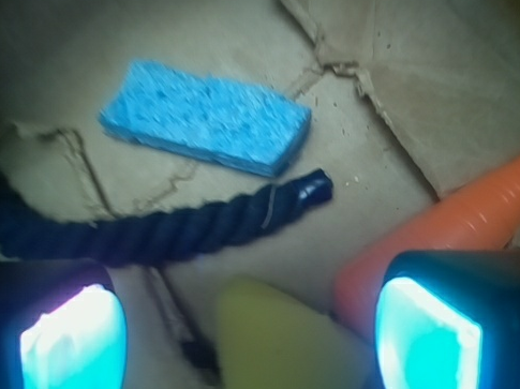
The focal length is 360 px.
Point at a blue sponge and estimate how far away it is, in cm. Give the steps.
Pixel: (227, 122)
Edge pixels: (195, 158), (215, 78)
Size in the image = sqrt((215 - 195)^2 + (158 - 78)^2) = 82 px
Actual size ≈ 2.9 cm
Depth = focal length * actual size / size in the image = 360 * 2.9 / 82 = 12.7 cm
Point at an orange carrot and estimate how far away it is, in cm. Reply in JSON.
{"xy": [480, 217], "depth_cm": 11.0}
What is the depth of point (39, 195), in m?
0.140
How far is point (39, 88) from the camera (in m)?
0.142
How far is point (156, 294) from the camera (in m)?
0.132
